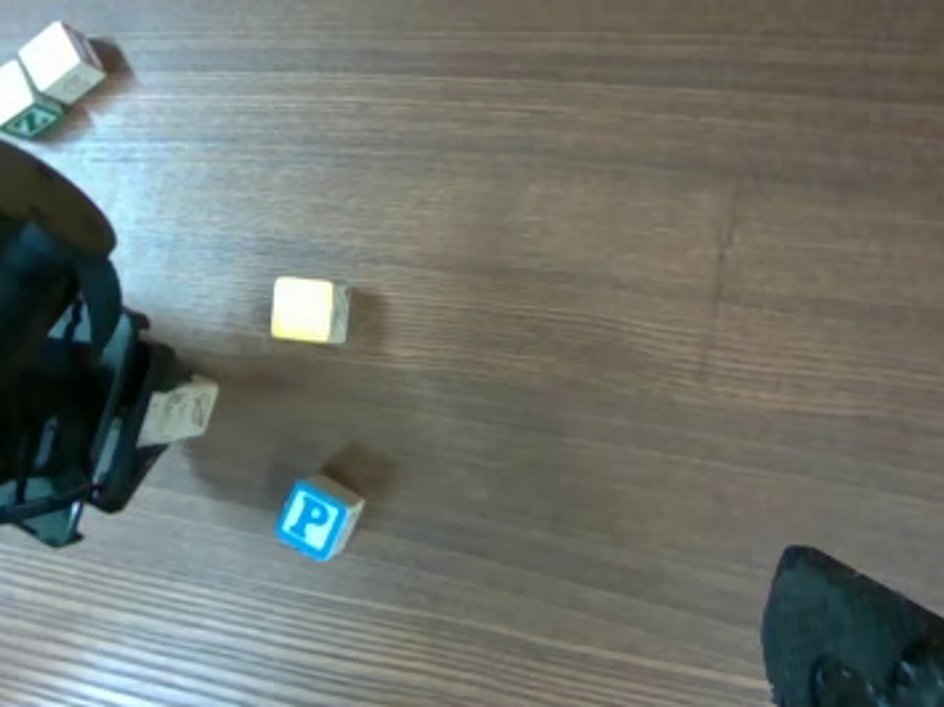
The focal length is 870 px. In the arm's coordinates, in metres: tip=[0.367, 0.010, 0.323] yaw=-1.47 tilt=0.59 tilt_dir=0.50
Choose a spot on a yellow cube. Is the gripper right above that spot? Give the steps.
Yellow cube: pixel (309, 309)
Going straight down, the gripper lands at: (528, 415)
Gap right in the image ~ -0.103 m
Gap up in the image ~ 0.051 m
Image right, in the arm's axes = (cos(yaw), sin(yaw)) = (cos(-1.47), sin(-1.47)) = (0.101, -0.995)
Image up, in the arm's axes = (-sin(yaw), cos(yaw)) = (0.995, 0.101)
Move = gap right * image right + gap up * image up = -0.103 * (0.101, -0.995) + 0.051 * (0.995, 0.101) = (0.040, 0.108) m
Target = tip + move = (0.367, 0.010) + (0.040, 0.108) = (0.407, 0.118) m
Length of the move = sqrt(0.040**2 + 0.108**2) = 0.115 m
Lined up (within 0.02 m)? 0.115 >= 0.02, so no
